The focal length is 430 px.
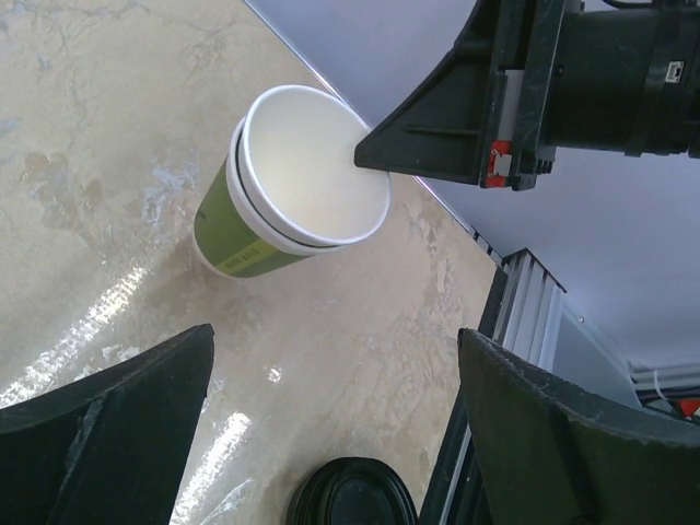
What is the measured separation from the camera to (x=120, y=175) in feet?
1.047

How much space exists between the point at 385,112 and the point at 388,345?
293 mm

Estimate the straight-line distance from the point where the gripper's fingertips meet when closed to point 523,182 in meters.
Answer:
0.118

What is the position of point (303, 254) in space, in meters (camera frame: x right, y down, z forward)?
(-0.029, -0.006, 0.228)

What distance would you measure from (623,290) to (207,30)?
23.63 inches

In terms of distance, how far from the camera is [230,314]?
0.335 metres

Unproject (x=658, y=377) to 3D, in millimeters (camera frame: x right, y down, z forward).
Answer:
(460, 170, 641)

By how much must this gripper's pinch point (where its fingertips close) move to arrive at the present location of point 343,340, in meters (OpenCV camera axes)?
(-0.004, 0.043, 0.240)

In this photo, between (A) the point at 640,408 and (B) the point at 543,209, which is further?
(A) the point at 640,408

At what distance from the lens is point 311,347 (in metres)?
0.367

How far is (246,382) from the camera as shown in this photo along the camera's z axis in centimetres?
32.6

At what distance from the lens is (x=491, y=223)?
59.1 centimetres

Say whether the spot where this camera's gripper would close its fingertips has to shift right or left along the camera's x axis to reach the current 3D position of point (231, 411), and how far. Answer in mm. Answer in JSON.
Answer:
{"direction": "left", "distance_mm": 84}

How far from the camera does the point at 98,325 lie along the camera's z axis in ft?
0.919

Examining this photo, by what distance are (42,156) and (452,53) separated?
280mm

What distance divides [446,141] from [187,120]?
25.3cm

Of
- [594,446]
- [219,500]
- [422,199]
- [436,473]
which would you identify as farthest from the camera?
[422,199]

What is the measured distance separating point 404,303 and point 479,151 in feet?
0.878

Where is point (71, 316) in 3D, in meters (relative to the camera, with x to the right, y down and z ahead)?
(-0.185, 0.033, 0.273)

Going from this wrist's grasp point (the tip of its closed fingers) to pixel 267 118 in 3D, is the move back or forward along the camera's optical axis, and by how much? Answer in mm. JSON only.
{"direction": "forward", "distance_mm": 79}

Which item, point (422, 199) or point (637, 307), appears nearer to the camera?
point (422, 199)

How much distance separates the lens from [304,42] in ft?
1.686

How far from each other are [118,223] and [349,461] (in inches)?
9.54

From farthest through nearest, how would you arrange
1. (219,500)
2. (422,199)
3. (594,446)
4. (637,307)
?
1. (637,307)
2. (422,199)
3. (219,500)
4. (594,446)

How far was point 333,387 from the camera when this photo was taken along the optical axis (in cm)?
36.7

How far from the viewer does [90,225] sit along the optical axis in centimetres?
29.6

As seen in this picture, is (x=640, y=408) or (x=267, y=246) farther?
(x=640, y=408)
